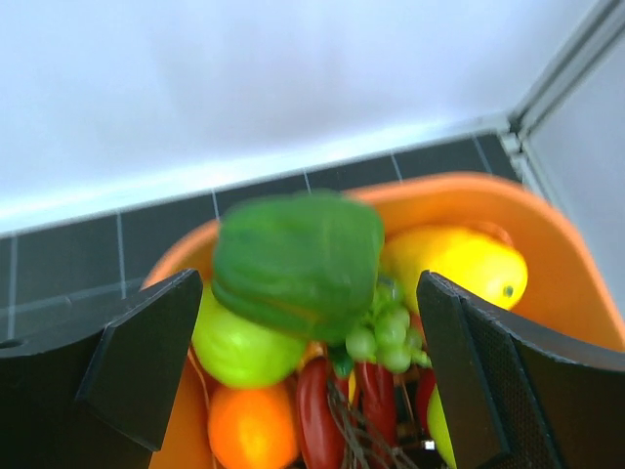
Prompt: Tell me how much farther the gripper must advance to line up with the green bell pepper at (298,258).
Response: 0.03 m

